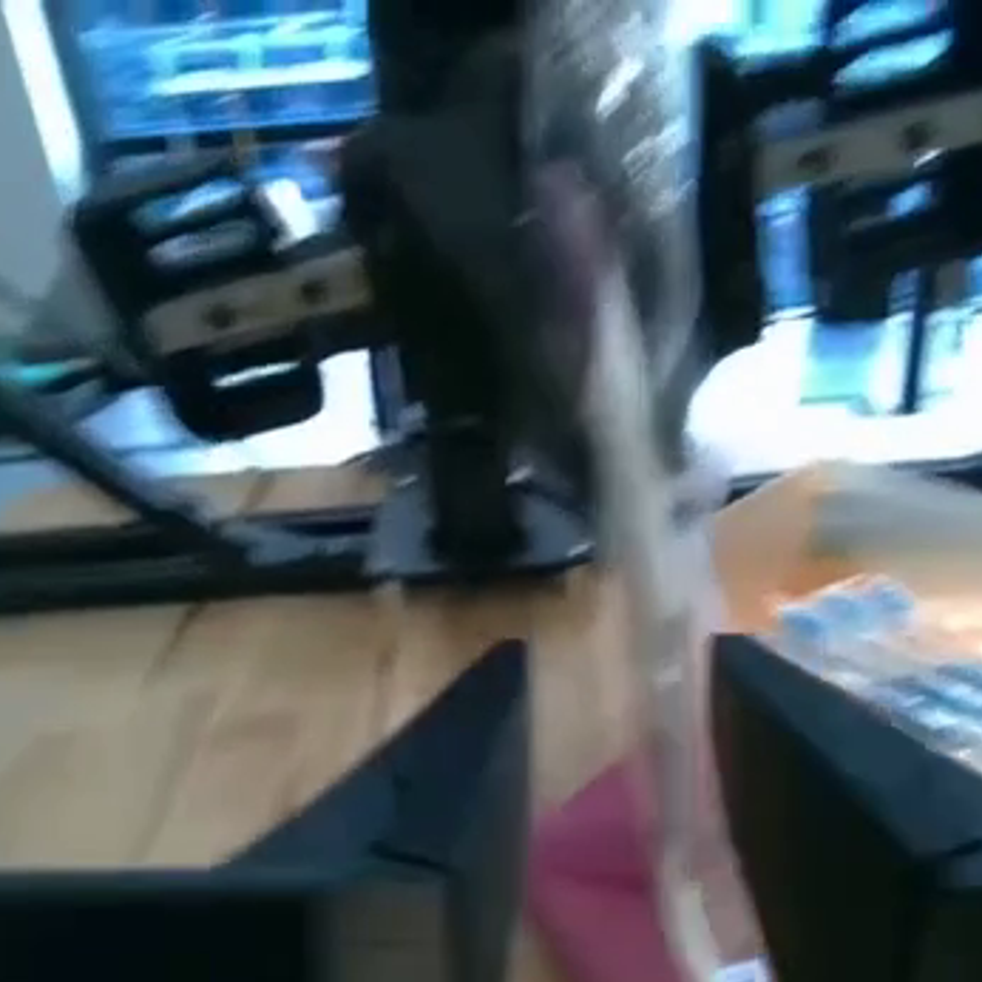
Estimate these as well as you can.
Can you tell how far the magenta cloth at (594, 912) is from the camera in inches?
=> 12.5 inches
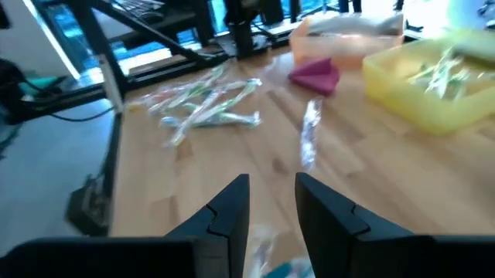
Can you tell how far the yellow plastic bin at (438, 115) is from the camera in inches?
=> 13.8 inches
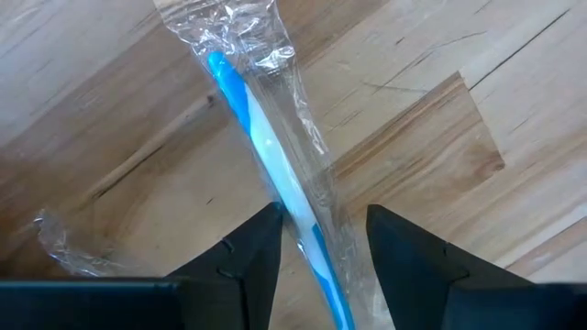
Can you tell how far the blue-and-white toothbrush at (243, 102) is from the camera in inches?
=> 3.4 inches
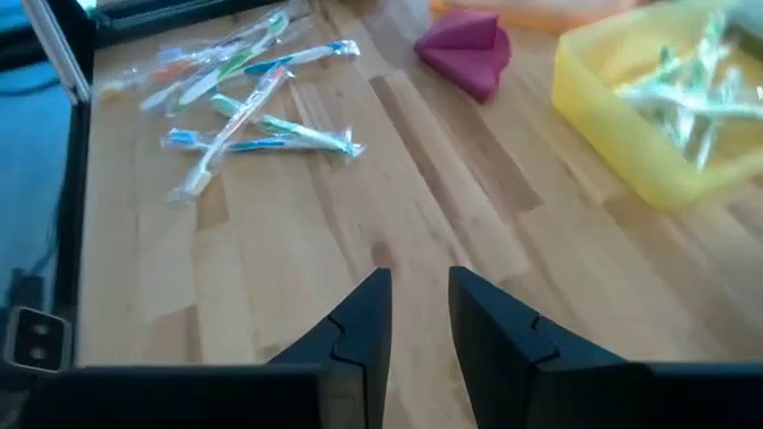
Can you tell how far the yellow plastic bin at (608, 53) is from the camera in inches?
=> 15.7 inches
